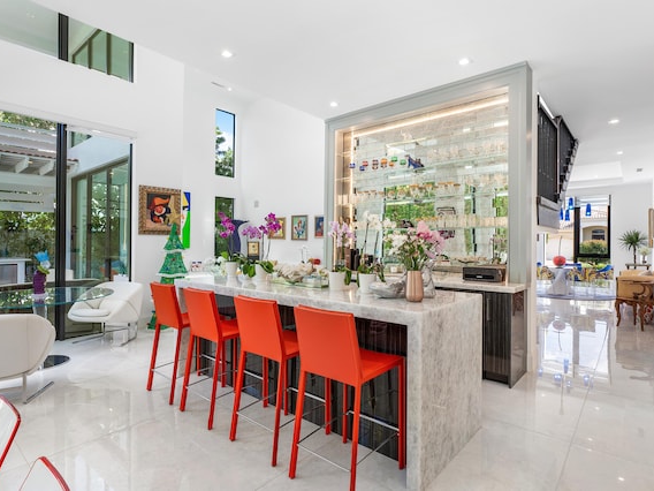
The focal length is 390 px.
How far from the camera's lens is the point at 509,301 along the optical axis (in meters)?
3.71

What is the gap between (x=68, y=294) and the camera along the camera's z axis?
13.1 ft

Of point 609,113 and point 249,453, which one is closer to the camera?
point 249,453

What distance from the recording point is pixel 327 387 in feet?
9.02

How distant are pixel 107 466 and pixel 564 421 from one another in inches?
126

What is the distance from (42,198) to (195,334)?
3.65m

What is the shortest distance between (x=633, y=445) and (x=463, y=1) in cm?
331

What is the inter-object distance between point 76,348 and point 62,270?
118 centimetres

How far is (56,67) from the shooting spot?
5.11m

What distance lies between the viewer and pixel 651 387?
3.71 metres

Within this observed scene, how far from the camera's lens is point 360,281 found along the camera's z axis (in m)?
2.74

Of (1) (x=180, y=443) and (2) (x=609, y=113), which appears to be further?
(2) (x=609, y=113)

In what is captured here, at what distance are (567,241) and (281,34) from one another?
14.3 m

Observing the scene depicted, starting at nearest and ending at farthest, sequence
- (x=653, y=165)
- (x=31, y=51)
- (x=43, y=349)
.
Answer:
(x=43, y=349), (x=31, y=51), (x=653, y=165)

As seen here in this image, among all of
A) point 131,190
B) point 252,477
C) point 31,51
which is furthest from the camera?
point 131,190

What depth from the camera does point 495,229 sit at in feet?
14.3

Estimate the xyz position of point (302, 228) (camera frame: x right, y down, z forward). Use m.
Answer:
(-0.56, -0.38, 8.79)

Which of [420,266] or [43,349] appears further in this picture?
[43,349]

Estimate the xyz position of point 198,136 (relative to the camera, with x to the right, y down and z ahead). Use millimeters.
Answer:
(-2884, -2441, 8707)

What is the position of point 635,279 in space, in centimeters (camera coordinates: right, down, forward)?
(494, 55, 633)

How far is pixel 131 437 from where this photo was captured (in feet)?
8.78

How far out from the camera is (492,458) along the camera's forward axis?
2463 millimetres

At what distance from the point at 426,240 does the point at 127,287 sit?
14.2ft
